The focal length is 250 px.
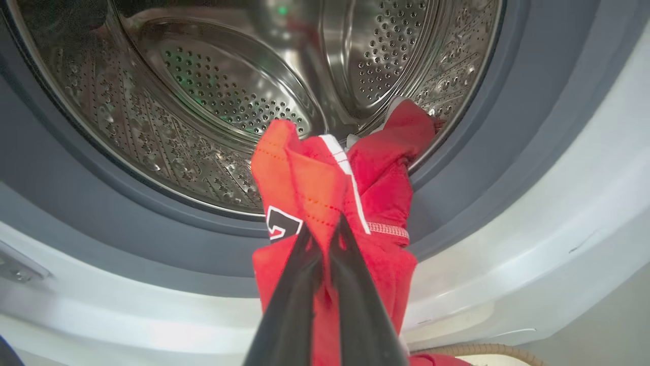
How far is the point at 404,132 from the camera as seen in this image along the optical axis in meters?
0.270

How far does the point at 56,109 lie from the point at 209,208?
13.6 cm

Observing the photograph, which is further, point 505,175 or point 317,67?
point 317,67

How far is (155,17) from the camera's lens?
1.101ft

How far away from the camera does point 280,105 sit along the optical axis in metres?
0.451

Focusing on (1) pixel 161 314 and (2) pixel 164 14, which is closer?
(1) pixel 161 314

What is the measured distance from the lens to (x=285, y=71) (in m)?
0.429

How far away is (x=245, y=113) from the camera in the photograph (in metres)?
0.439

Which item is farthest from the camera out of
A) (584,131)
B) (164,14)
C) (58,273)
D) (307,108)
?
(307,108)

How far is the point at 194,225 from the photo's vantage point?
0.730 ft

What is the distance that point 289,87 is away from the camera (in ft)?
1.453

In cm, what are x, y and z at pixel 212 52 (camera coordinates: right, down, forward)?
(-18.1, -19.9, 38.6)

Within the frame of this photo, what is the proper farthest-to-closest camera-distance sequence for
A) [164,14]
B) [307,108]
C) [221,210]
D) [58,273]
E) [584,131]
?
1. [307,108]
2. [164,14]
3. [221,210]
4. [58,273]
5. [584,131]

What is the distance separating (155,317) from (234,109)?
1.073ft

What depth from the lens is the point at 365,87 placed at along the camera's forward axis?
0.444 metres

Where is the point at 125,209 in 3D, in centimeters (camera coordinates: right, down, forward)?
(-15.4, 2.5, 18.4)

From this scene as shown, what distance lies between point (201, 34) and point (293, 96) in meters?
0.171

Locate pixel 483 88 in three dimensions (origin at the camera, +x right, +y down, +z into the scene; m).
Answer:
(0.106, -0.059, 0.162)

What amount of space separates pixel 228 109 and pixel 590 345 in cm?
70.7

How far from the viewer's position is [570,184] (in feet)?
0.477

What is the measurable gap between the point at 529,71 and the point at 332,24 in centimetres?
33.0

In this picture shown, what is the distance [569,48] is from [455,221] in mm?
112
